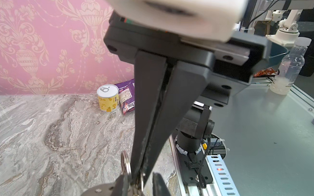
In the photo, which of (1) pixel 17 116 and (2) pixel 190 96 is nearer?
(2) pixel 190 96

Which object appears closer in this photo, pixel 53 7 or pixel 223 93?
pixel 223 93

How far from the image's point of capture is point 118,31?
0.328 ft

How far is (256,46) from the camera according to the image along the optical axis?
9.9 cm

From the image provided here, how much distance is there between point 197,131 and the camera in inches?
14.84

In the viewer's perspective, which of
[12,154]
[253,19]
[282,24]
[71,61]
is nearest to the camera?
[12,154]

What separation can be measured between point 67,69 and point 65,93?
0.12m

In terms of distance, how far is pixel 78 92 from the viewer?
702mm

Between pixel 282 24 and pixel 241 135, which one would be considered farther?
pixel 282 24

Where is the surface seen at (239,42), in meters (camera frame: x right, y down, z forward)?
(0.049, -0.031, 0.101)

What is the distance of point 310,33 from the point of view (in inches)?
47.78

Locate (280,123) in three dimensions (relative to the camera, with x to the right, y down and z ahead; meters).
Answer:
(0.398, 0.076, 0.580)

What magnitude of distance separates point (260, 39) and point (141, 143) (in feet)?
0.30

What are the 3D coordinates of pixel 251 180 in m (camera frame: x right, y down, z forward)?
(0.224, 0.183, 0.427)

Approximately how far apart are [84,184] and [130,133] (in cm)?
17.4

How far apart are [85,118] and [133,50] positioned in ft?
1.62

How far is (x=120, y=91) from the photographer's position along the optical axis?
0.61m

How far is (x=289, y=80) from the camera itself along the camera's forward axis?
26.64 inches

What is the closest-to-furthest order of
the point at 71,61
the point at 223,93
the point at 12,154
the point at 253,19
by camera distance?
the point at 223,93
the point at 12,154
the point at 253,19
the point at 71,61

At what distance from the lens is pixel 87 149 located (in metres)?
0.44

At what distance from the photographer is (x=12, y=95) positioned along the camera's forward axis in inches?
23.22

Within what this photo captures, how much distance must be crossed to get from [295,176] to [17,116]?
0.82 meters

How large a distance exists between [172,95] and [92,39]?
58.4cm
